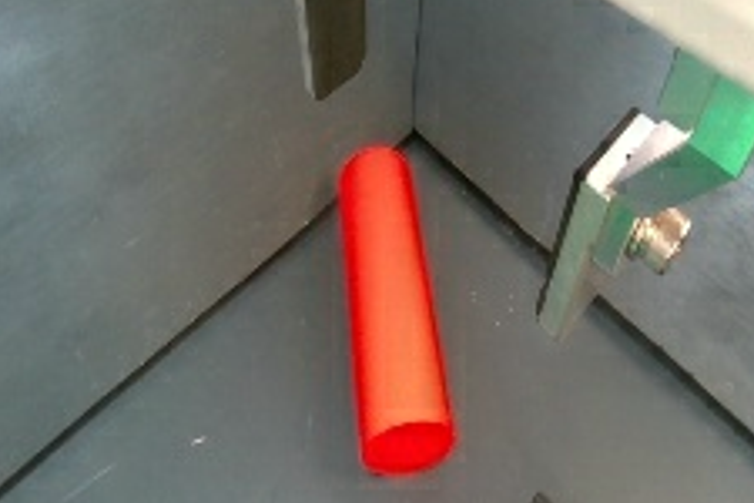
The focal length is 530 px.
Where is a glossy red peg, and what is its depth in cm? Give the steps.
Pixel: (397, 320)
Opposite edges: (349, 315), (432, 305)
Span in the image = sqrt((432 - 349)^2 + (315 - 305)^2) = 84 px
True span ≈ 4.7 cm
Depth = focal length * true span / span in the image = 530 * 4.7 / 84 = 29.7 cm
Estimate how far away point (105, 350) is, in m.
0.31
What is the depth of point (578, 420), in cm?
31.0
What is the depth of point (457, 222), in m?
0.38
